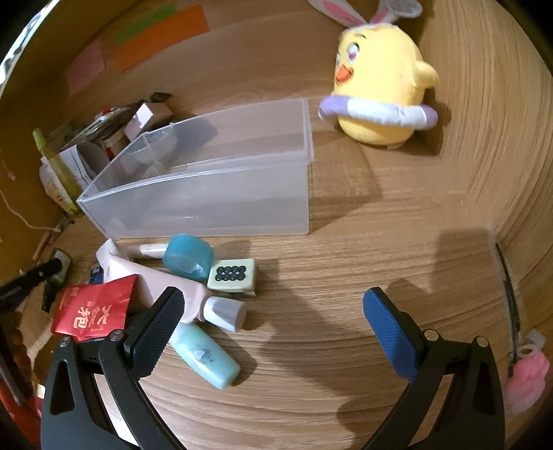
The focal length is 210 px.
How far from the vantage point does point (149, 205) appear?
0.167 metres

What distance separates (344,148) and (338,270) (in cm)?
19.0

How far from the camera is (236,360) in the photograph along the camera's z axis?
119 millimetres

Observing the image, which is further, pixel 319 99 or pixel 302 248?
pixel 319 99

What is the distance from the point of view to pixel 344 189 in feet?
0.688

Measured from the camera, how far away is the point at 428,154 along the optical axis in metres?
0.230

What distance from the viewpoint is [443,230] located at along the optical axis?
0.150 metres

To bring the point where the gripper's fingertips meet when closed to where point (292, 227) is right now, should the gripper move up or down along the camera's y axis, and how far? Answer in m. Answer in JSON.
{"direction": "up", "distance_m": 0.038}

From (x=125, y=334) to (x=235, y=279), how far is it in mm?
87

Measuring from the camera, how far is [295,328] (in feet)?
0.420

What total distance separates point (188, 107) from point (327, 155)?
0.282 metres

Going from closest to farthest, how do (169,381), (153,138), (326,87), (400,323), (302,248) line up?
(400,323)
(169,381)
(302,248)
(153,138)
(326,87)

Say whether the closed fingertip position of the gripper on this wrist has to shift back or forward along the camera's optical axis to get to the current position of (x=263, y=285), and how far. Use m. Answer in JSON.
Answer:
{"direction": "forward", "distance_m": 0.025}

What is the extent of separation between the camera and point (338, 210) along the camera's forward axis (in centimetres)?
19.1

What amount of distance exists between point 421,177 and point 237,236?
0.217 m

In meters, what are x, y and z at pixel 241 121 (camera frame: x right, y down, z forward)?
(-0.042, -0.143, 0.255)

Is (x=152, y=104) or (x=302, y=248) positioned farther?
(x=152, y=104)

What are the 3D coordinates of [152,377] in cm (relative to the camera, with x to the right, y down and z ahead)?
(-8.9, 10.9, 11.2)

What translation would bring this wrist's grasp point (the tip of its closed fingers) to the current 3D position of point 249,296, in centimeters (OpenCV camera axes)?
(-1.8, 1.2, 2.0)

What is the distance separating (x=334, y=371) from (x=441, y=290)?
0.322 ft

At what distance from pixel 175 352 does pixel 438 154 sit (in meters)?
0.375

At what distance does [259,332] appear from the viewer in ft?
0.426

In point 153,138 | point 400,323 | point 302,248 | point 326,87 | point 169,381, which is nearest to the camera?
point 400,323

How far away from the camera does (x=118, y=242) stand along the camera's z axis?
0.227 metres

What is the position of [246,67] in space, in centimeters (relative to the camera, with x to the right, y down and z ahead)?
(-4.5, -27.8, 28.7)

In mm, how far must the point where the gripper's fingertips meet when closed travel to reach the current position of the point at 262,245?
57

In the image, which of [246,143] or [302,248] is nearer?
[302,248]
